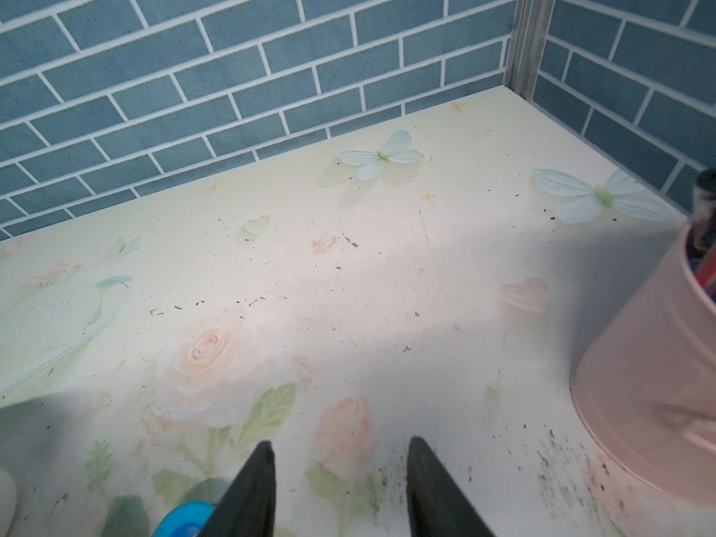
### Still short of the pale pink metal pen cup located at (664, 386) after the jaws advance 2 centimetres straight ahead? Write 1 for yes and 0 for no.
1

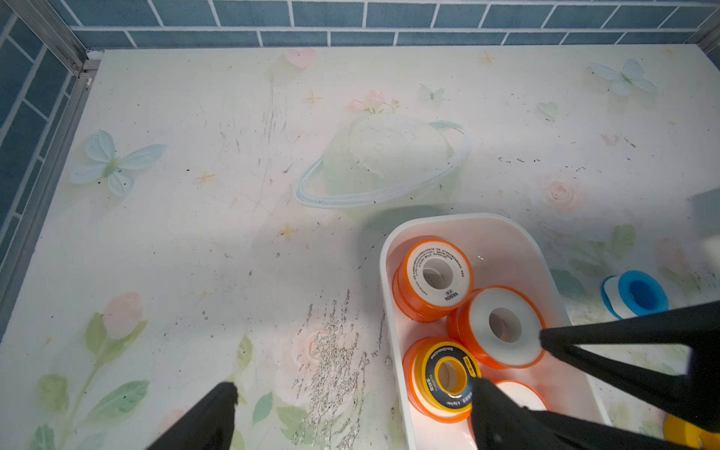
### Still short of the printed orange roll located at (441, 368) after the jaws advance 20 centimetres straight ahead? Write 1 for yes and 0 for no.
0

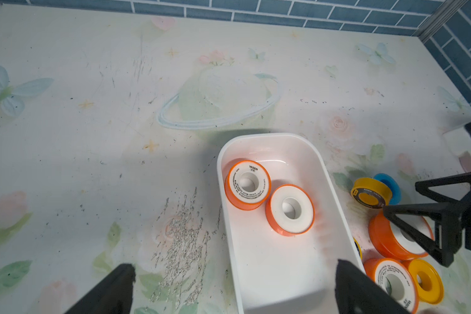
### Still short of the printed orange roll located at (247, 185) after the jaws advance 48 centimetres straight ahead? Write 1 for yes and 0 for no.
0

